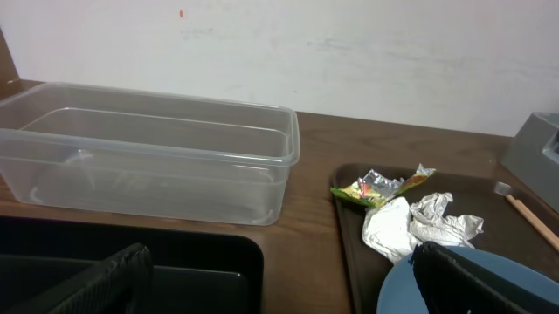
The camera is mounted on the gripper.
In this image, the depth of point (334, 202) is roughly 37.4 cm.
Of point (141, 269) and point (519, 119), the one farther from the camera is point (519, 119).
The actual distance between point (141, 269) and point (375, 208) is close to 29.0 cm.
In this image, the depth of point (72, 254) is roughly 25.7 cm.
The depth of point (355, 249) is 30.8 cm.
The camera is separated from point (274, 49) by 54.9 cm.
